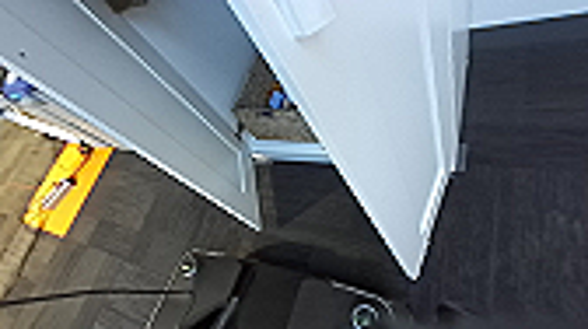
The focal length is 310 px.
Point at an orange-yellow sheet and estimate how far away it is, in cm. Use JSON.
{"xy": [54, 222], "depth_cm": 185.0}
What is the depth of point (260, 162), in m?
1.394
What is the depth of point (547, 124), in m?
0.944
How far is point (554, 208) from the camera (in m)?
0.836
